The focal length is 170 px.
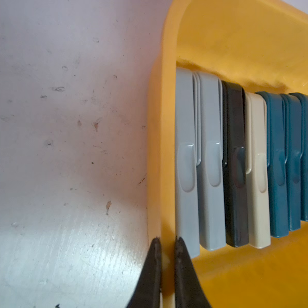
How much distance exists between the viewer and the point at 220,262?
0.172m

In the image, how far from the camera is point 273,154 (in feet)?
0.540

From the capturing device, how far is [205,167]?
0.427ft

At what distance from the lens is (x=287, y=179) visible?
0.176 meters

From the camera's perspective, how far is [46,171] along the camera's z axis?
0.421ft

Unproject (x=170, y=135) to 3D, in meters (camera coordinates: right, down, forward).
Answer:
(0.008, -0.009, 0.083)

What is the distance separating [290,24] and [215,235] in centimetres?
16.0

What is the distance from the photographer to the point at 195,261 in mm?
163

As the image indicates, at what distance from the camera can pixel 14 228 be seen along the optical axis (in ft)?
0.402

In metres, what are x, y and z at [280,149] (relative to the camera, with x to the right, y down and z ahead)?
(0.130, -0.004, 0.168)

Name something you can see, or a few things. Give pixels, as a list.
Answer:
- storage box [155, 133]

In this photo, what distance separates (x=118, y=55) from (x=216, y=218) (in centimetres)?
14.6

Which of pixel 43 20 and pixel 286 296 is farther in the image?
pixel 286 296

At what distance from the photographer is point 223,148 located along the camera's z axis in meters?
0.142

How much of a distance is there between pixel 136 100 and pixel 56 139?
0.068 meters

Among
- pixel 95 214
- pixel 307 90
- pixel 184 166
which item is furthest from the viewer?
pixel 307 90

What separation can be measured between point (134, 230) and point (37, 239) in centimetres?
7.0

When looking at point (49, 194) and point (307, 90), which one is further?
point (307, 90)
